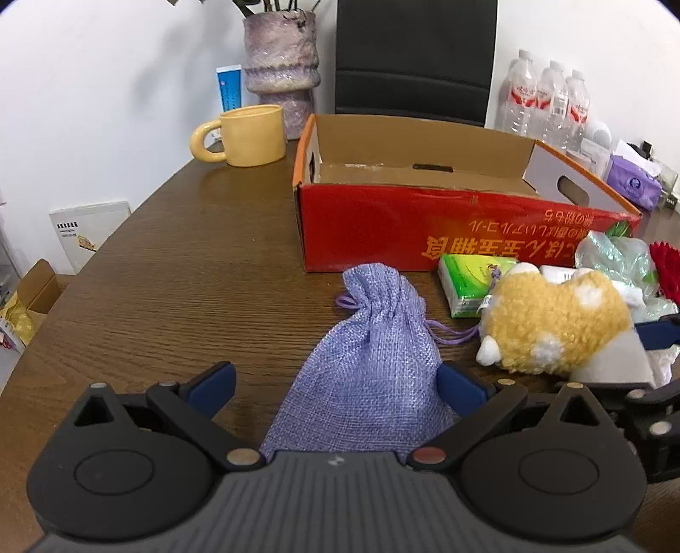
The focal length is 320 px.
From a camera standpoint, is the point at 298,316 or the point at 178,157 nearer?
the point at 298,316

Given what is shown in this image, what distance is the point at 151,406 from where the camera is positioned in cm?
7.9

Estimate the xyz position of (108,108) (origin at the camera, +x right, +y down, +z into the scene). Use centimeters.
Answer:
(-57.3, -44.3, 54.4)

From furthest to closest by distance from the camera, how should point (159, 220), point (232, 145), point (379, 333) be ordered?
point (232, 145)
point (159, 220)
point (379, 333)

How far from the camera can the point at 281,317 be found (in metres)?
0.203

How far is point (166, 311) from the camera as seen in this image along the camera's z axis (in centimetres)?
20.6

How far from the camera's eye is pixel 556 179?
13.04 inches

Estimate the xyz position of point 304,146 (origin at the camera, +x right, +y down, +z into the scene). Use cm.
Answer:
(-2.7, -11.3, 24.2)

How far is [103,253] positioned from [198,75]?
0.486 metres

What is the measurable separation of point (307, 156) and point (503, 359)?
0.726ft

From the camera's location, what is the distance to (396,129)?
0.365m

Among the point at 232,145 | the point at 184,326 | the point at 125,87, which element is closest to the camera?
the point at 184,326

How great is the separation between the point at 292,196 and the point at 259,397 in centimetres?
23.6

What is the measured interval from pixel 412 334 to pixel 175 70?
2.349ft

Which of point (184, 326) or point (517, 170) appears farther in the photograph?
point (517, 170)

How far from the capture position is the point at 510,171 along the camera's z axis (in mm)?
398

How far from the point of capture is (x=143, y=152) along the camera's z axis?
24.91 inches

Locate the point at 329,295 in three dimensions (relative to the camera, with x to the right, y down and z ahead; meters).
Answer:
(-0.006, 0.007, 0.218)

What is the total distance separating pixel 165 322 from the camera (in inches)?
7.77

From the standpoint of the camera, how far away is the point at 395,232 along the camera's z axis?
20.9cm

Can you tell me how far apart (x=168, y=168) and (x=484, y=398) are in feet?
2.633

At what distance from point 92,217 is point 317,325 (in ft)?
3.119

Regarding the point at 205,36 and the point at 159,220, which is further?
the point at 205,36
